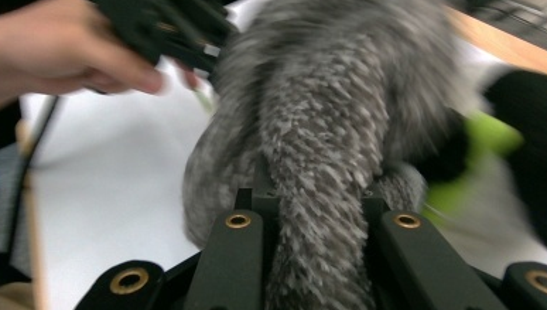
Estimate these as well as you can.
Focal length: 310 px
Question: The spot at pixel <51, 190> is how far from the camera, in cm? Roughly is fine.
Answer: 32 centimeters, roughly.

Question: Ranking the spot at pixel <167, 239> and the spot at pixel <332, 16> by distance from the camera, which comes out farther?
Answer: I'd go with the spot at pixel <167, 239>.

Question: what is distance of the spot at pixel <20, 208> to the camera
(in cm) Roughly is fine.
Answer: Looks like 34 centimeters.

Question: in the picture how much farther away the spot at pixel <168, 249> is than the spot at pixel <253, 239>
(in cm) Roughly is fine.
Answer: My estimate is 20 centimeters.

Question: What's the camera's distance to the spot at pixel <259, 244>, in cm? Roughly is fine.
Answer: The spot at pixel <259, 244> sits about 6 centimeters away.

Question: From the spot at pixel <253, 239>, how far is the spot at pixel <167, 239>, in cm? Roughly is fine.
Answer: It's about 23 centimeters.

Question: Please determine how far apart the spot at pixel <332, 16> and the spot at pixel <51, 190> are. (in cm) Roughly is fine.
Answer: I get 35 centimeters.

